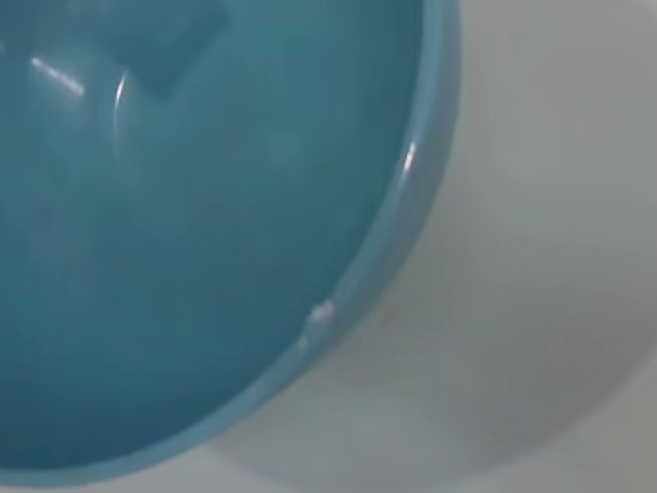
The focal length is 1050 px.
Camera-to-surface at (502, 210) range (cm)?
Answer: 27.4 cm
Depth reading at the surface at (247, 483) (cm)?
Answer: 25.9 cm
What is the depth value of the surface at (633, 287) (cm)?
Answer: 25.1 cm
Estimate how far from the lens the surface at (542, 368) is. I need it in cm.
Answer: 24.9 cm
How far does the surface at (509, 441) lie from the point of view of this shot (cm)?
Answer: 24.2 cm
